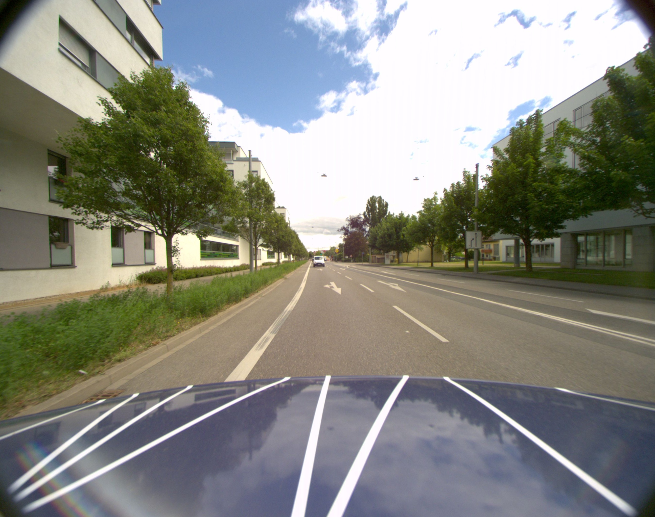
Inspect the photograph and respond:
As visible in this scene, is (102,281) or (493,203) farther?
(493,203)

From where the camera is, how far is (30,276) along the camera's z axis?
916 centimetres

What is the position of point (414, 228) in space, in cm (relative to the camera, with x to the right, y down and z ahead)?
(1185, -442, 3168)

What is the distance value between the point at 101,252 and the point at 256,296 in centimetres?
947

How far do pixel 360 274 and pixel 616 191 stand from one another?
52.9 ft

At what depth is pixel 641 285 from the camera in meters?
11.4

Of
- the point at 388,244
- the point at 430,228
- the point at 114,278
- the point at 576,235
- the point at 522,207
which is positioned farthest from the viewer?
the point at 388,244

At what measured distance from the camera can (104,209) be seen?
209 inches

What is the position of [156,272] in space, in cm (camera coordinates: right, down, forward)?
(-1107, 74, 1474)

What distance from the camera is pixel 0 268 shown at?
8.32 meters

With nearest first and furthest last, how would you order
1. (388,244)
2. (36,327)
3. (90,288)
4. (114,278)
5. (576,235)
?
(36,327)
(90,288)
(114,278)
(576,235)
(388,244)

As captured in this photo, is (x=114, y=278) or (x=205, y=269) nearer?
(x=114, y=278)

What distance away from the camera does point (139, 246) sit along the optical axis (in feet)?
49.0

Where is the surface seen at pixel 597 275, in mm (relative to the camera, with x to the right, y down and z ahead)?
(18113, 986, 15491)

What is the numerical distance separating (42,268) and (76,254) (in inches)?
58.9

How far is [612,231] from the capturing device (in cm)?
1790

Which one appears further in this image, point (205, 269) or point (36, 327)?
point (205, 269)

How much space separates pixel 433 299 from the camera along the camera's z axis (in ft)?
29.2

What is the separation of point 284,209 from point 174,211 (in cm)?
6353

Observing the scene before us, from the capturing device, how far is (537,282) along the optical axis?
48.6 ft

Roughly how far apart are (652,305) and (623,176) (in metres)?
6.48

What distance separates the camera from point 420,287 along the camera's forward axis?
490 inches

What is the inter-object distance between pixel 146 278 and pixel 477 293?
1828 centimetres
